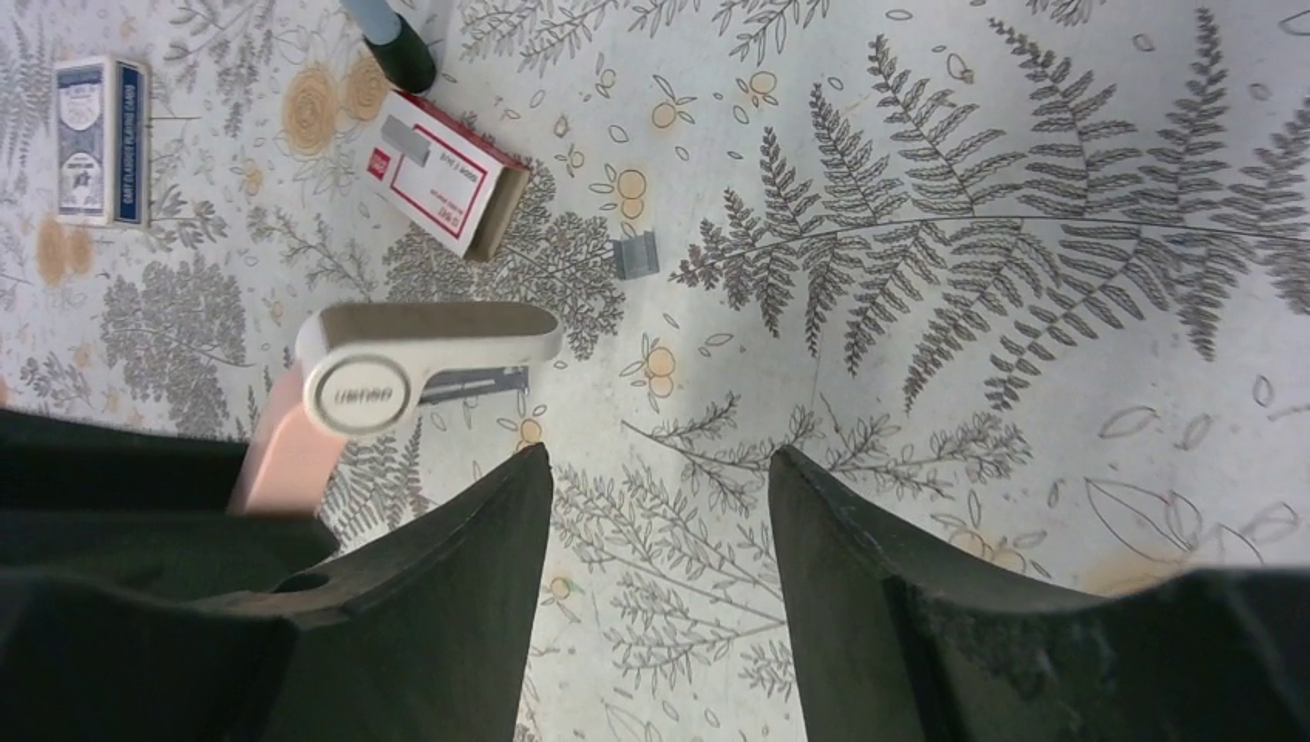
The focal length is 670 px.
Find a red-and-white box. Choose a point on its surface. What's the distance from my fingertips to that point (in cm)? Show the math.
Where the fingertips would meet: at (657, 461), depth ≈ 14.9 cm
Red-and-white box: at (448, 178), depth ≈ 24.1 cm
Ahead = object depth - fingertip depth = 24.1 - 14.9 = 9.2 cm
Right of the fingertips ≈ -7.6 cm
Down from the fingertips ≈ -9.1 cm
Distance = √(ahead² + right² + down²) = √(9.2² + (-7.6)² + (-9.1)²) = 15.0 cm
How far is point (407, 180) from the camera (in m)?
0.251
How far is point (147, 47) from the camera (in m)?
0.365
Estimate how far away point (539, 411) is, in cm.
24.6
